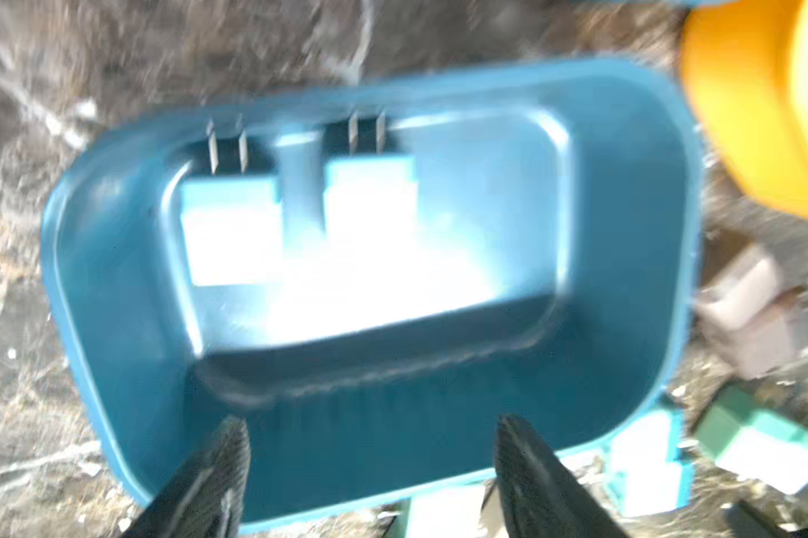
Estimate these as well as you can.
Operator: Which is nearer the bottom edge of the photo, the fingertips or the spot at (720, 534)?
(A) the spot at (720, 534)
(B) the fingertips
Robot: (A) the spot at (720, 534)
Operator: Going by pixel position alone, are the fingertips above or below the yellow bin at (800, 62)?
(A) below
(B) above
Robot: (A) below
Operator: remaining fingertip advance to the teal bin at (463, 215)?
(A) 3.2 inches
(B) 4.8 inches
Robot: (B) 4.8 inches
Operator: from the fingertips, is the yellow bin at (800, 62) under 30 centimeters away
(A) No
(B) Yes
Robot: (B) Yes
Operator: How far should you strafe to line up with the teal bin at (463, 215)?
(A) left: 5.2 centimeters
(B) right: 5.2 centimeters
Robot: (B) right: 5.2 centimeters
